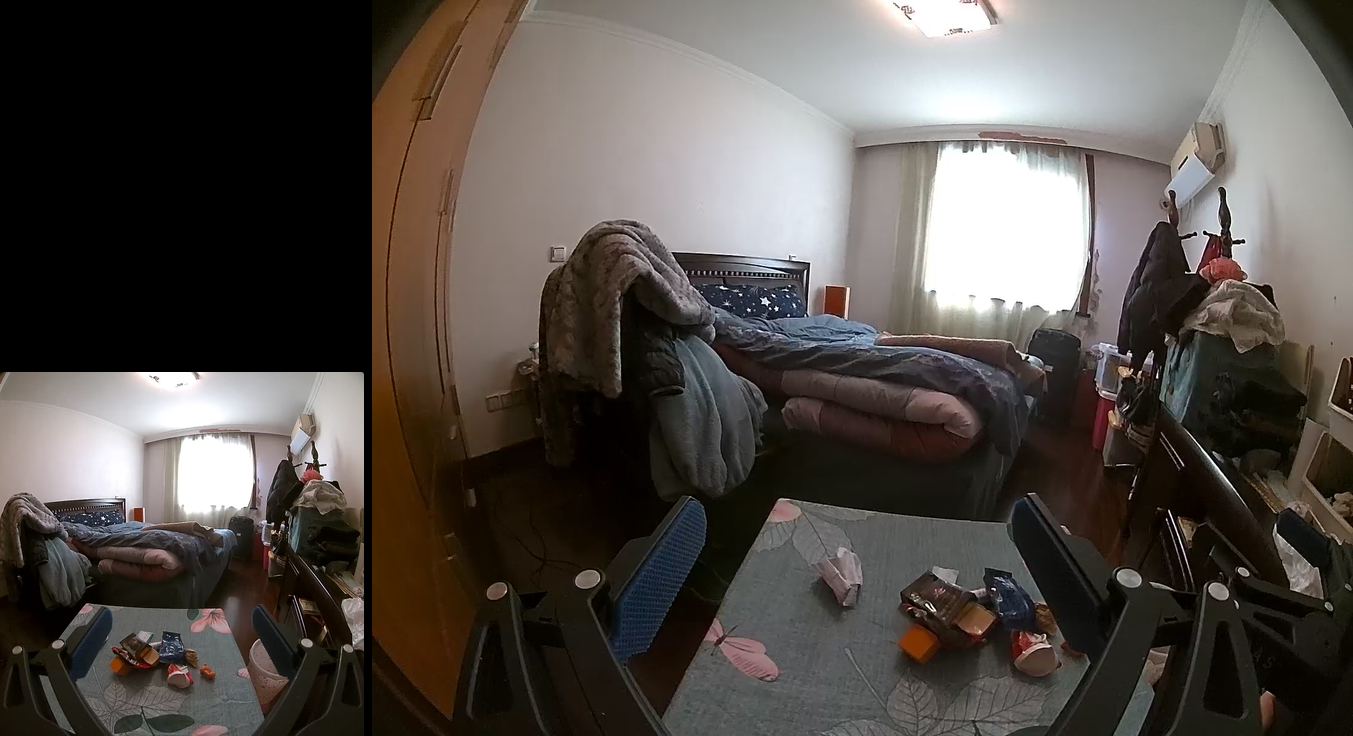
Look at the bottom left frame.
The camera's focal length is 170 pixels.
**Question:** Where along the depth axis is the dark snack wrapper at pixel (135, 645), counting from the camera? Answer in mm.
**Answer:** It's about 405 millimeters away.

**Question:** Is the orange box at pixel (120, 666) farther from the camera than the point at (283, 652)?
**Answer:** yes

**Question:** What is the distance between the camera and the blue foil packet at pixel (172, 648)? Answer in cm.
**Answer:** Looks like 39.7 centimeters.

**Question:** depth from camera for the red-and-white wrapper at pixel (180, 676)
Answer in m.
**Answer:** Close to 0.310 meters.

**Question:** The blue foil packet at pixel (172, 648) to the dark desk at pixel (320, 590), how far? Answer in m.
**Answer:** Approximately 0.634 meters.

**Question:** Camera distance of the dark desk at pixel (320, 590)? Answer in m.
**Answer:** It's roughly 0.542 meters from the lens.

